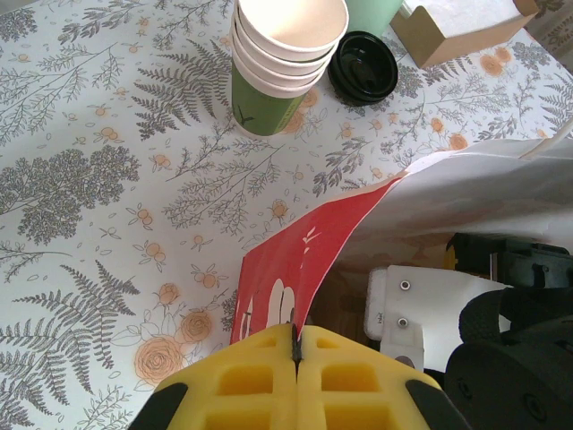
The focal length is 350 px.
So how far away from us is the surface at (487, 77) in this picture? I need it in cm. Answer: 53.4 centimetres
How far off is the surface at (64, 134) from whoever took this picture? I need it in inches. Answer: 13.6 inches
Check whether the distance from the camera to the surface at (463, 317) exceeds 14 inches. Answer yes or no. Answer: no
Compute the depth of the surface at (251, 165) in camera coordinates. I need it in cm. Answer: 38.6 centimetres
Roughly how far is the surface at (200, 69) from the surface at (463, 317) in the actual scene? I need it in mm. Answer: 375 millimetres
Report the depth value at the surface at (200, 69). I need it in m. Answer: 0.408 metres
